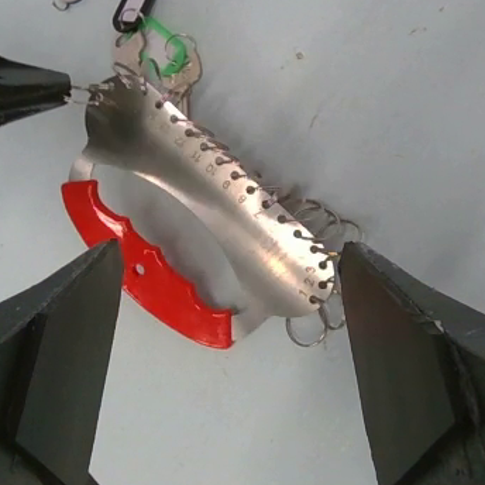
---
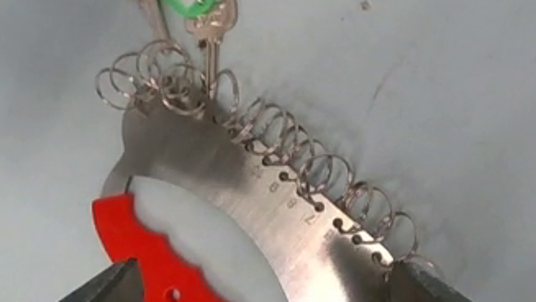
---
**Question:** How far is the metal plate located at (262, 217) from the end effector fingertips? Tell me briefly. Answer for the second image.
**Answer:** 120 millimeters from the fingertips.

